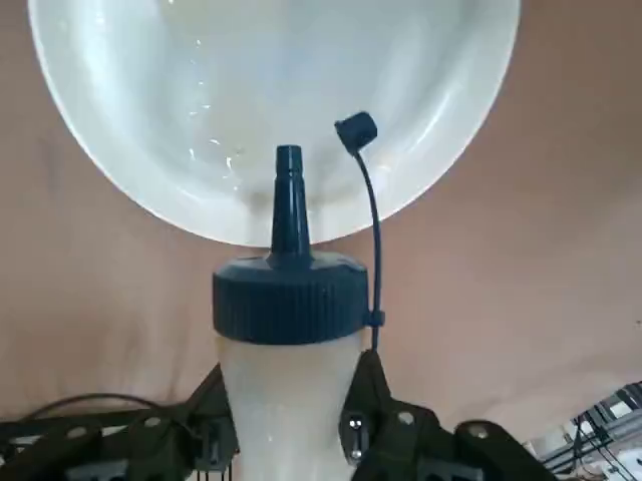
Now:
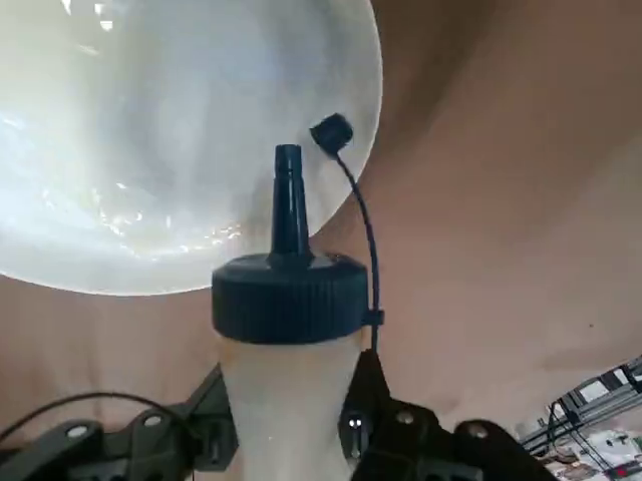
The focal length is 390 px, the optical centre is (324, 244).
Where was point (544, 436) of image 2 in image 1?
[570, 453]
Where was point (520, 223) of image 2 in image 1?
[590, 203]
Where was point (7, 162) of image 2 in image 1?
[175, 114]
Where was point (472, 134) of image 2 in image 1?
[564, 108]
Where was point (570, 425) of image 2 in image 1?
[598, 441]
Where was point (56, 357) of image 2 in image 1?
[157, 316]
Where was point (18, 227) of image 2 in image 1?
[170, 176]
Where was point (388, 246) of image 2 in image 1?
[470, 218]
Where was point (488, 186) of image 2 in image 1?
[568, 162]
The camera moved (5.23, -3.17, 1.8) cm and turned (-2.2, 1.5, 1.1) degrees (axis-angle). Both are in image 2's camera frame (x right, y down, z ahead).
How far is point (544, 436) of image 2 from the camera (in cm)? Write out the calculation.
In image 1: (570, 453)
Lens distortion: small
Without the rotation = (570, 453) rotated by (2.2, -1.5, -1.1) degrees = (555, 427)
Parallax in x = 555 - 544 = 11 px
Pixels from centre = 555 - 324 = 231 px
Depth = (focal length * move right - pixels from centre * move ahead) / parallax = (390 * 5.23 - 231 * 1.8) / 11 = (2039.7 - 415.8) / 11 = 1623.9 / 11 = 147.6 cm
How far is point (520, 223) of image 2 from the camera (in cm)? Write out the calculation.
In image 1: (590, 203)
Lens distortion: small
Without the rotation = (590, 203) rotated by (2.2, -1.5, -1.1) degrees = (576, 184)
Parallax in x = 576 - 520 = 56 px
Pixels from centre = 576 - 324 = 252 px
Depth = (focal length * move right - pixels from centre * move ahead) / parallax = (390 * 5.23 - 252 * 1.8) / 56 = (2039.7 - 453.6) / 56 = 1586.1 / 56 = 28.3 cm
